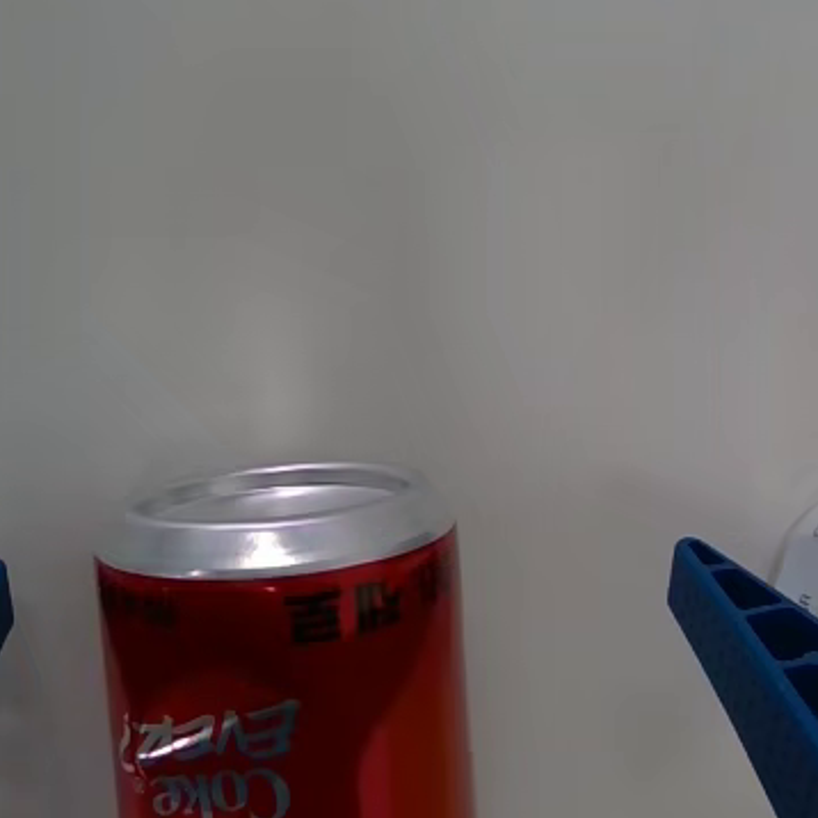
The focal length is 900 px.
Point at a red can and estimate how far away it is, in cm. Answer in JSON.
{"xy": [300, 768], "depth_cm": 10.7}
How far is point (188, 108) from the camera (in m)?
0.159
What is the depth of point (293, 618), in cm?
10.7
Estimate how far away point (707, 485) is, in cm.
18.5
